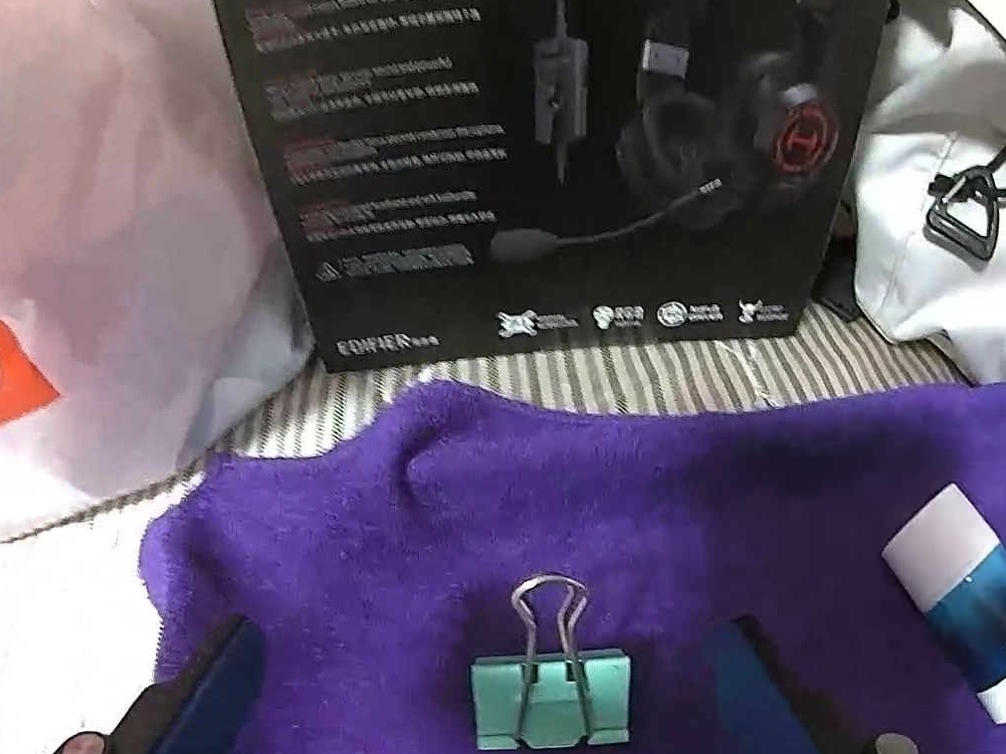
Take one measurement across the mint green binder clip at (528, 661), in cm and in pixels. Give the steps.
Physical size ≈ 4.1 cm
Edge pixels: (473, 663), (629, 659)
Size in pixels = √((629 − 473)² + (663 − 659)²) = 156 px
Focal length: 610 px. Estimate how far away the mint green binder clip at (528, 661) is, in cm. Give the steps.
Distance = focal length × physical size / size in pixels = 610 × 4.1 / 156 = 16.0 cm
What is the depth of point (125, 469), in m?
0.197
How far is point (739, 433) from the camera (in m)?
0.176
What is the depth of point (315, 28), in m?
0.135
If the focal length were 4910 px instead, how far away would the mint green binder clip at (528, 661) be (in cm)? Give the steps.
Distance = focal length × physical size / size in pixels = 4910 × 4.1 / 156 = 129.0 cm
